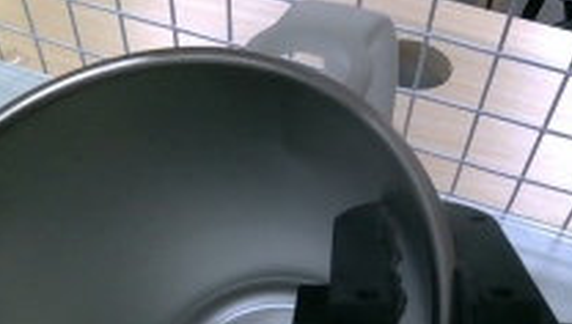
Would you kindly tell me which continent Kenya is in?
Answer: Kenya is in Africa.
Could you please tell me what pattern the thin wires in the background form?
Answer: The wires cross each other to form a grid.
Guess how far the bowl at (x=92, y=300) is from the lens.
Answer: 15.5 cm
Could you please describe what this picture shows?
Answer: A black gripper holds the rim of a shiny grey metal bowl-like container, with a translucent white plastic item, a wire grid and a pale wood-toned surface behind it.
